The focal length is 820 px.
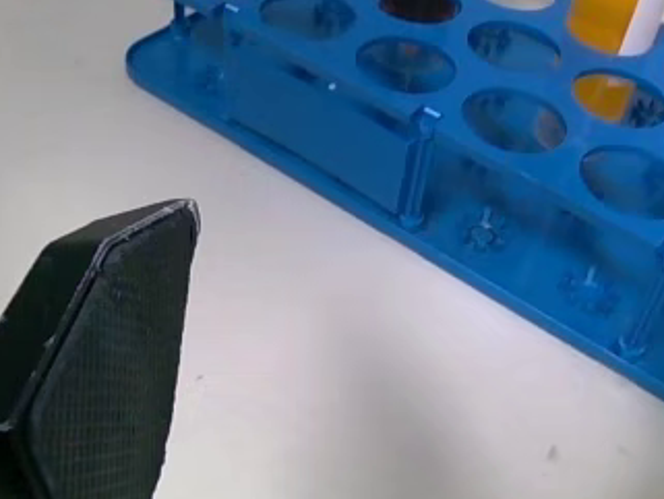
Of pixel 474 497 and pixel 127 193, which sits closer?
pixel 474 497

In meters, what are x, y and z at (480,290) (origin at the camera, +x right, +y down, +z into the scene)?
(0.042, 0.012, 0.224)

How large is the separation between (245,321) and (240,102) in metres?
0.07

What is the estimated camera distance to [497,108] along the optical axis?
8.52 inches

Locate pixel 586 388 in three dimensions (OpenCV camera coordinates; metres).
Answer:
(0.066, 0.036, 0.206)

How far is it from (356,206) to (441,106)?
44 mm

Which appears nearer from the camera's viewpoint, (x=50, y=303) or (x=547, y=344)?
(x=50, y=303)

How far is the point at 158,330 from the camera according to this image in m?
0.09

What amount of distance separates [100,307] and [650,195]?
0.547 feet

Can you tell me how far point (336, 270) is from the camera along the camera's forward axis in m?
0.23

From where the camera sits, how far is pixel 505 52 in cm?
24.1

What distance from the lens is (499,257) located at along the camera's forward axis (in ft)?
0.74

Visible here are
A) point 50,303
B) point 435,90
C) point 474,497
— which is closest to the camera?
point 50,303

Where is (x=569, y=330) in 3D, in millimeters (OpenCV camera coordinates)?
(63, 21, 211)

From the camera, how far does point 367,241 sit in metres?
0.23

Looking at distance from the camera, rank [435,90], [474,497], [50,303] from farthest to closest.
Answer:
[435,90]
[474,497]
[50,303]

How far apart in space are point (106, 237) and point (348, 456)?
12.0 centimetres

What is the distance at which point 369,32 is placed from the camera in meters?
0.23

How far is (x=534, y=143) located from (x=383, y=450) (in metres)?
0.09

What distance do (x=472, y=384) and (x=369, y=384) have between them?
0.03 m

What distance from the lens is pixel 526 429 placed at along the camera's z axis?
0.646 feet

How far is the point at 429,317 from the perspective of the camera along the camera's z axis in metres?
0.22
